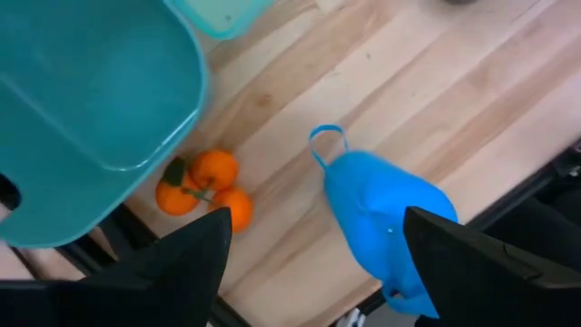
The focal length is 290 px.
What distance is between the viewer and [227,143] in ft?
0.985

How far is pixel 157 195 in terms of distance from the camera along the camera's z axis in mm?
275

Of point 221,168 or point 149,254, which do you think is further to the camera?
point 221,168

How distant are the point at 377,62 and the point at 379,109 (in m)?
0.046

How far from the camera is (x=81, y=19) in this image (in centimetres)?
26.4

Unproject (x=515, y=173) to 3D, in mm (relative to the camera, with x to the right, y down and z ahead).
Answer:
(247, 8, 324)

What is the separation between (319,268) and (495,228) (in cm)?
20.7

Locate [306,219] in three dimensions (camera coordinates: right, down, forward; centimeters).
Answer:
(1.5, 5.9, 32.2)

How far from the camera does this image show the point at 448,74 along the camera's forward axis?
0.972 ft

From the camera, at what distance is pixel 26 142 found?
0.830 ft

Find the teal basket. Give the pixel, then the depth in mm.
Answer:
(82, 100), 280 mm

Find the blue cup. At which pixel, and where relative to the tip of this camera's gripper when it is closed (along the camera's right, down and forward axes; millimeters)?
(386, 218), offset (45, 12, 64)

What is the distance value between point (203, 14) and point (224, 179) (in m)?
0.155

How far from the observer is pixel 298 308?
34.6 centimetres

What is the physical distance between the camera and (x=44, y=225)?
0.661ft

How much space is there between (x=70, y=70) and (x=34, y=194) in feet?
0.399

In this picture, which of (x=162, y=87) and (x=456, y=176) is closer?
(x=162, y=87)

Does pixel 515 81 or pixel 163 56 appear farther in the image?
pixel 515 81

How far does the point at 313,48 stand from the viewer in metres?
0.285
